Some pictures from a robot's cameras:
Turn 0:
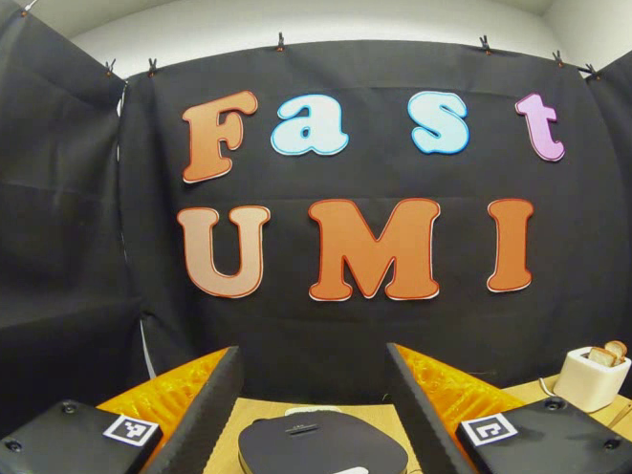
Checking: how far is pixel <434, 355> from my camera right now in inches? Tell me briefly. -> Approximately 26.0 inches.
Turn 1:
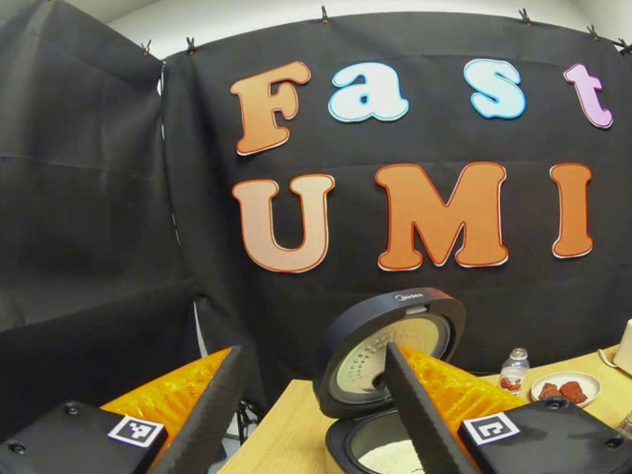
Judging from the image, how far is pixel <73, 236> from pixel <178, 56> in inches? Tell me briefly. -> Around 35.4 inches.
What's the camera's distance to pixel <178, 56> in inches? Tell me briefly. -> About 36.7 inches.
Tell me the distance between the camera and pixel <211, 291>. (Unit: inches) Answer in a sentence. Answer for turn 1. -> That's 39.4 inches.
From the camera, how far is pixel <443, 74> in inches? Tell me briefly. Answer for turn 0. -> 26.5 inches or so.
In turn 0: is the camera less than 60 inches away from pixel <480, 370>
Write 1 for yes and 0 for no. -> 1
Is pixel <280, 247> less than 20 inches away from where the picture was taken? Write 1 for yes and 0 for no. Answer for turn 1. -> 0
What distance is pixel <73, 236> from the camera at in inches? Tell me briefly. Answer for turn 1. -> Looks like 22.4 inches.
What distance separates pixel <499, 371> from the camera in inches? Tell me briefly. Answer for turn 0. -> Around 25.5 inches.
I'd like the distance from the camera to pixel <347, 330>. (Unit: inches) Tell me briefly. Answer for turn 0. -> Roughly 26.4 inches from the viewpoint.
